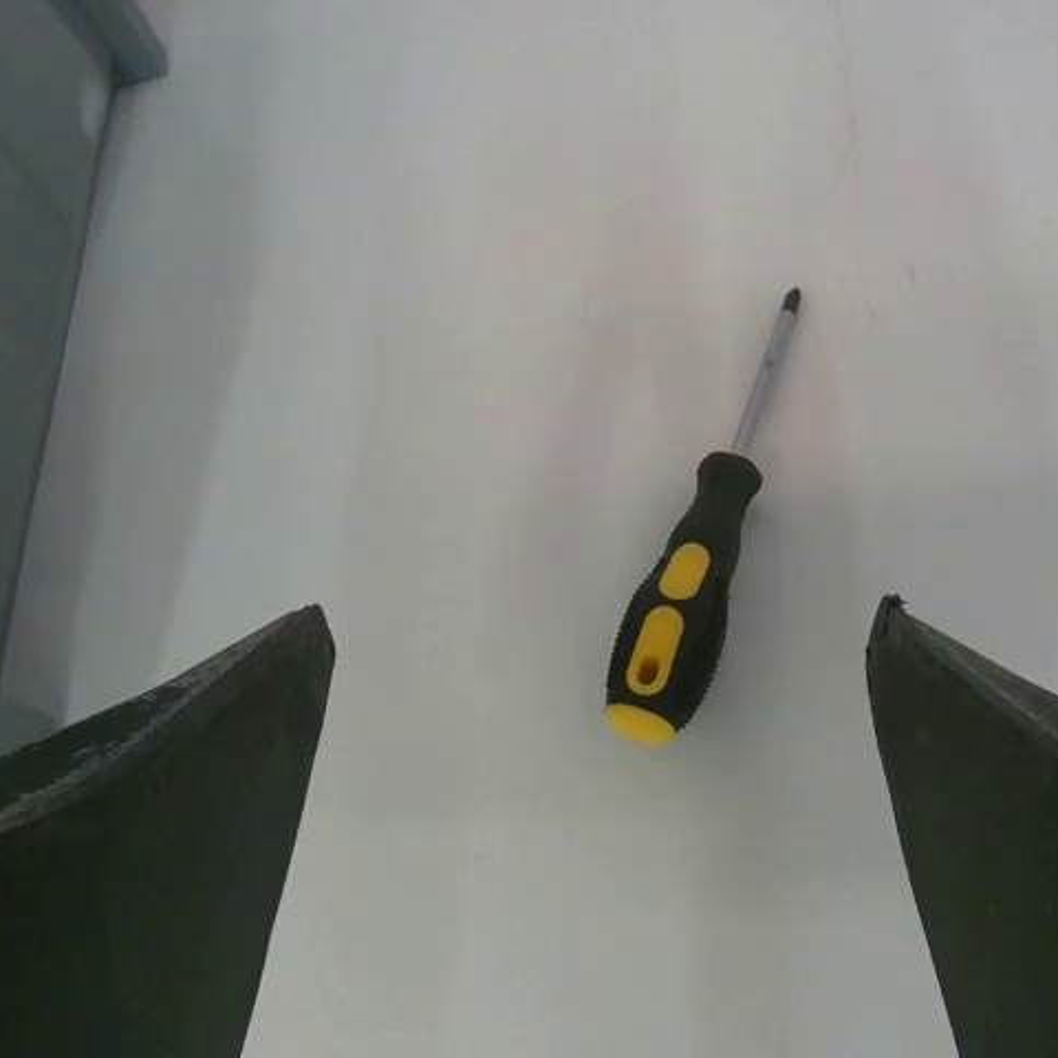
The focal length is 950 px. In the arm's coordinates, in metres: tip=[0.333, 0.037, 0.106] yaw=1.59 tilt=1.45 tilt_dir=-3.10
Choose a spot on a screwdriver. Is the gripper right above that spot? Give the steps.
Screwdriver: at (664, 655)
Spot straight below the gripper: (660, 806)
Gap right in the picture ≈ 0.006 m
Gap up in the picture ≈ 0.028 m
Picture right, in the arm's axes = (cos(yaw), sin(yaw)) = (cos(1.59), sin(1.59)) = (-0.019, 1.000)
Picture up, in the arm's axes = (-sin(yaw), cos(yaw)) = (-1.000, -0.019)
Move = gap right × picture right + gap up × picture up = 0.006 × (-0.019, 1.000) + 0.028 × (-1.000, -0.019) = (-0.028, 0.005) m
Goal = tip + move = (0.333, 0.037) + (-0.028, 0.005) = (0.305, 0.042) m
Length of the move = √((-0.028)² + 0.005²) = 0.028 m
Lined up (within 0.02 m)? 0.028 ≥ 0.02, so no
